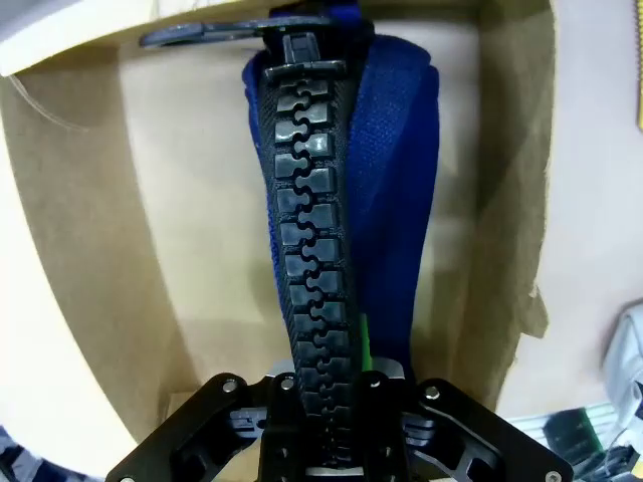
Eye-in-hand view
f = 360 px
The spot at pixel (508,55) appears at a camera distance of 10.9 centimetres.
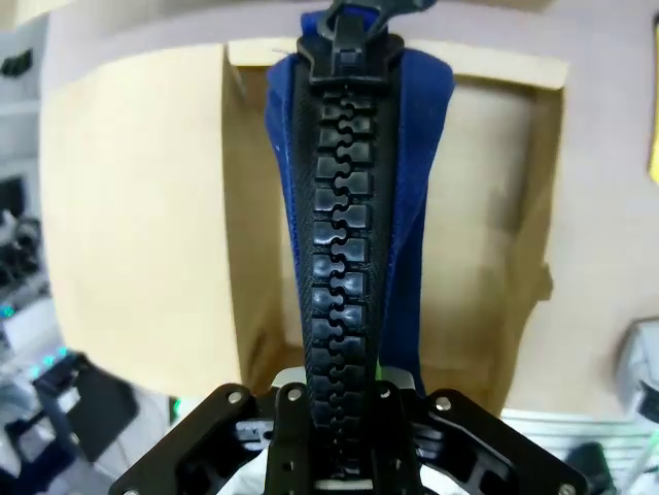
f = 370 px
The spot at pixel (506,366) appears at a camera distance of 23.3 centimetres.
